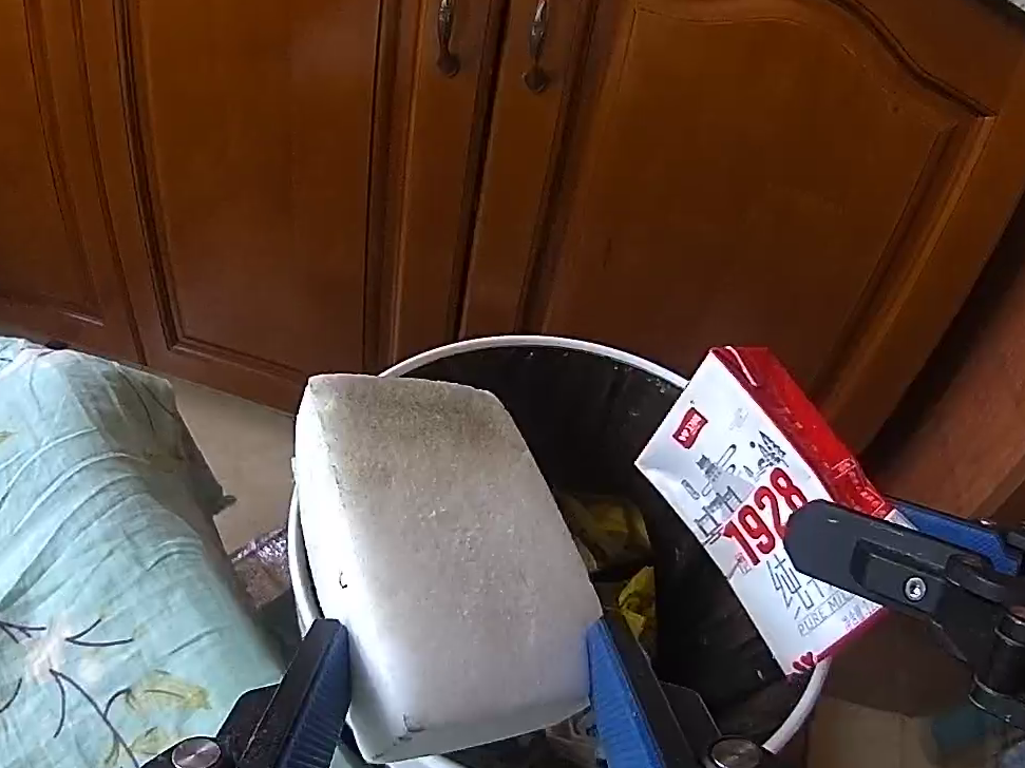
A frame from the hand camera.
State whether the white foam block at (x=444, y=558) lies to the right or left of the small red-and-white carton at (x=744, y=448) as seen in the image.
left
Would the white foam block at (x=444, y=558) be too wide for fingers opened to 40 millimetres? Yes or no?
Yes.
